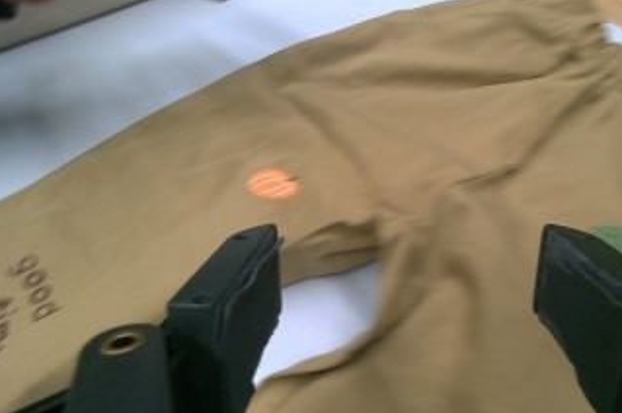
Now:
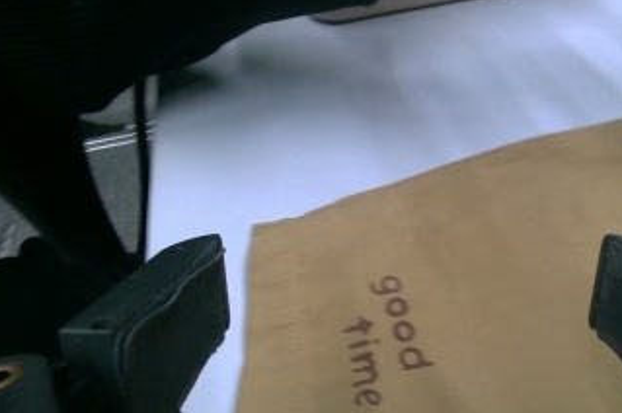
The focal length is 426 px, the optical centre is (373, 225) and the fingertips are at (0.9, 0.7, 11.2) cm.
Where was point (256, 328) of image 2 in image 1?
out of view
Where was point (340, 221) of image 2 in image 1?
out of view
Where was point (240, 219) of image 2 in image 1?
out of view
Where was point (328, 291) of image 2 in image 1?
out of view
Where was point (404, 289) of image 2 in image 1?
[40, 262]
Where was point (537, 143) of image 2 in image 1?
[159, 114]
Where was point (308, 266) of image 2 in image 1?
out of view
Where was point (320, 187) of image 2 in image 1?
out of view
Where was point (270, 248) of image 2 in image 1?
out of view
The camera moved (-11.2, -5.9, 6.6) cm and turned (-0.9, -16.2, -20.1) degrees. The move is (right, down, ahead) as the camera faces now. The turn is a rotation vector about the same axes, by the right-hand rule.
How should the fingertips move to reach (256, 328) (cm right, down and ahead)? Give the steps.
Match in image 1: out of view, so can't triangulate
Depth ≈ 17.4 cm
Right of the camera = (x − centre x) × depth ÷ focal length = (256 − 373) × 17.4 ÷ 426 = -4.8 cm
Down from the camera = (y − centre y) × depth ÷ focal length = (328 − 225) × 17.4 ÷ 426 = 4.2 cm
From the fingertips = (right, down, depth) − fingertips = (-4.8, 4.2, 17.4) − (0.9, 0.7, 11.2) = (-5.7, 3.5, 6.2) cm
Between the fingers? no
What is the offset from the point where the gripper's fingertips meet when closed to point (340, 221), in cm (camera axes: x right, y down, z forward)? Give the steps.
Match in image 1: out of view, so can't triangulate
Depth ≈ 20.5 cm
Right of the camera = (x − centre x) × depth ÷ focal length = (340 − 373) × 20.5 ÷ 426 = -1.6 cm
Down from the camera = (y − centre y) × depth ÷ focal length = (221 − 225) × 20.5 ÷ 426 = -0.2 cm
From the fingertips = (right, down, depth) − fingertips = (-1.6, -0.2, 20.5) − (0.9, 0.7, 11.2) = (-2.5, -0.9, 9.3) cm
Between the fingers? no
